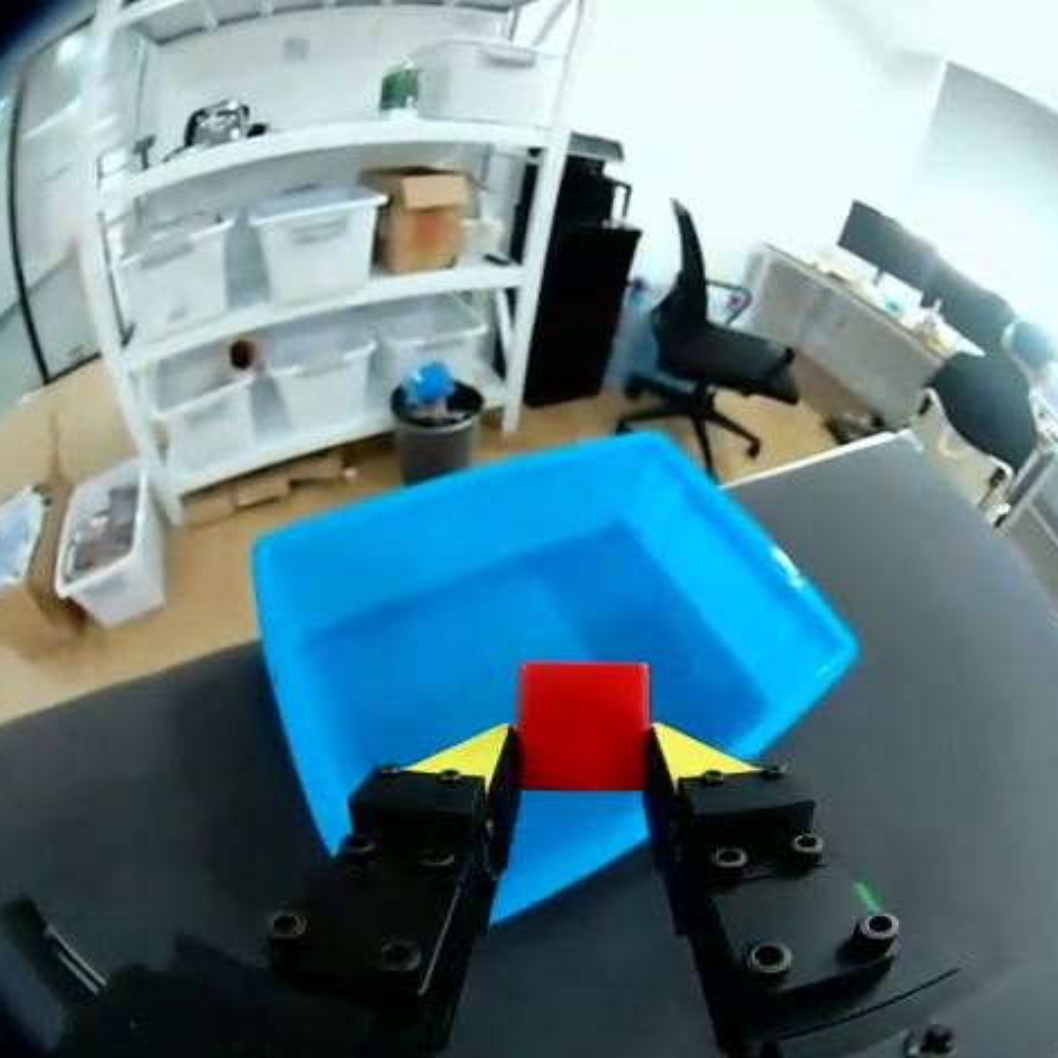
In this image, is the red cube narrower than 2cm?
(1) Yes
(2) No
(2) No

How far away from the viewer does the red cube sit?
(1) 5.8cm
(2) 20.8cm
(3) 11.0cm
(3) 11.0cm

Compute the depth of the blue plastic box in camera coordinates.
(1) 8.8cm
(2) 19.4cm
(2) 19.4cm

